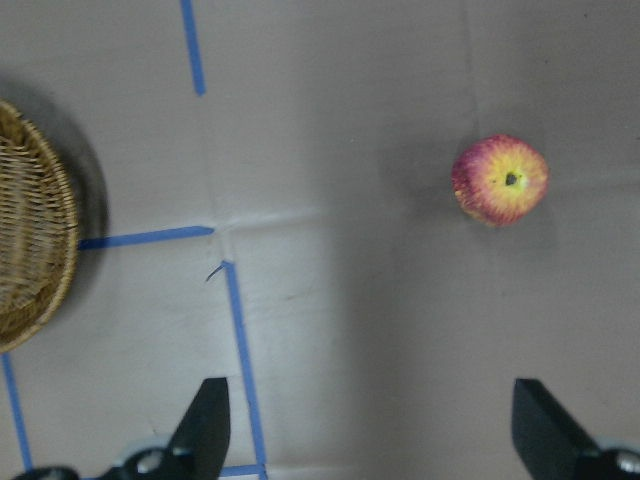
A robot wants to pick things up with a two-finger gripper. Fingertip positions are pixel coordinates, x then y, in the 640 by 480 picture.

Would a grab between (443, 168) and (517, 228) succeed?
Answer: Yes

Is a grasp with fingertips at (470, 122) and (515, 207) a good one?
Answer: No

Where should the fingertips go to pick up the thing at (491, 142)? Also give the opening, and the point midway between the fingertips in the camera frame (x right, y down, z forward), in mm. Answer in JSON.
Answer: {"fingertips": [[493, 129], [496, 232]], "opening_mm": 90, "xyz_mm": [146, -51, 412]}

